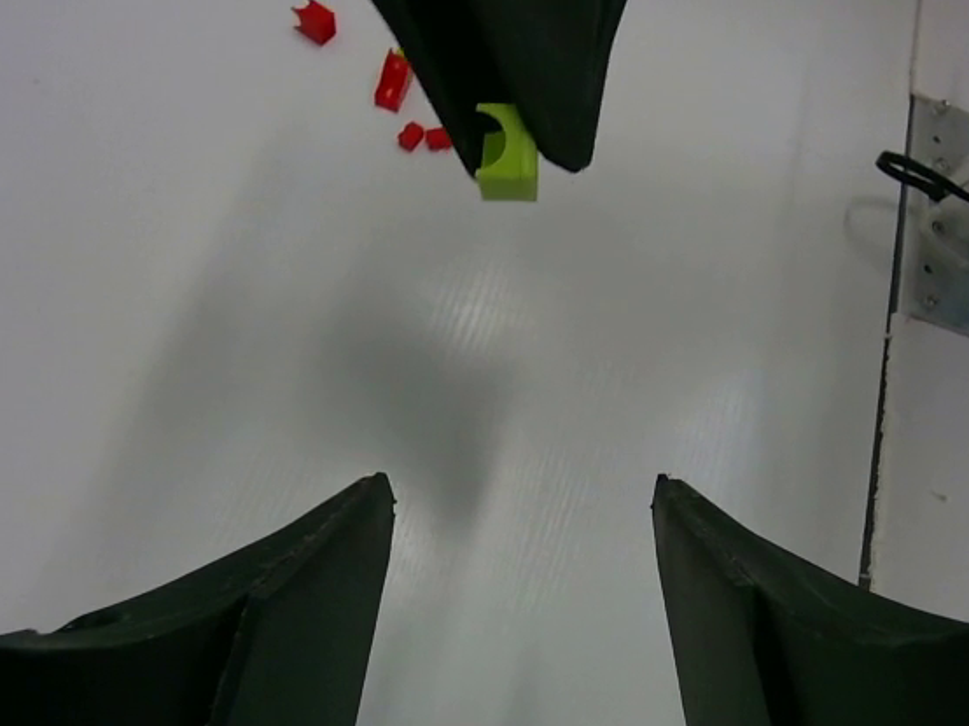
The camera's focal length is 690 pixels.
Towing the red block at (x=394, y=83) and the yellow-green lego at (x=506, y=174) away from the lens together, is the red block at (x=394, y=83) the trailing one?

no

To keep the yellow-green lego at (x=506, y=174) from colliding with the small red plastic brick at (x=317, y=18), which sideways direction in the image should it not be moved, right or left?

left

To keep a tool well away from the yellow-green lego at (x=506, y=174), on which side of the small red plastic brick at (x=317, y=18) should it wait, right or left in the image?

left

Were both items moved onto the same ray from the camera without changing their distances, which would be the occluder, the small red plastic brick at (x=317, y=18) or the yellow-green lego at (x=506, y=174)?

the yellow-green lego

